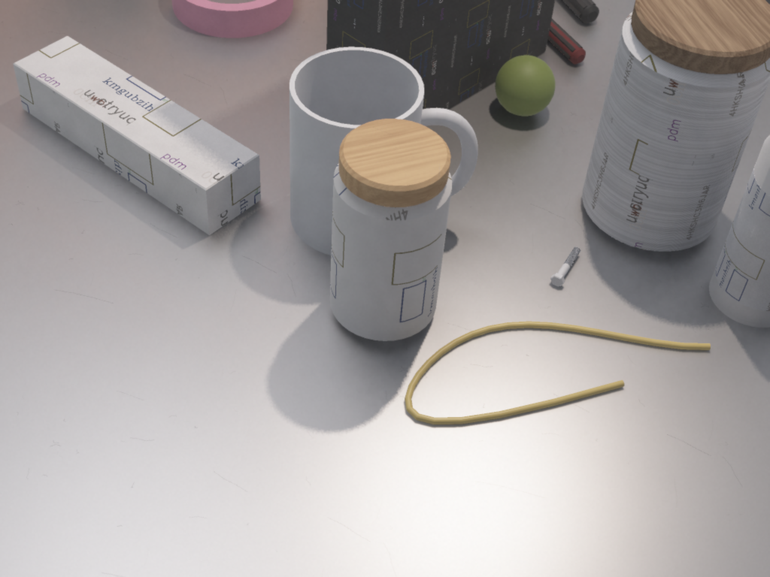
Report the depth value at the ball near (525, 86). In m, please.
Answer:
About 0.782 metres
Work out how far the box near (140, 134) is from the camera's viewpoint. In m, please.
Answer:
About 0.714 metres
Give me the range from the camera to the jar near (677, 119). In m, please.
Answer:
About 0.642 metres
For the log: distance between pixel (643, 171) and the box near (140, 134)? In m, please.
Answer:
About 0.314 metres
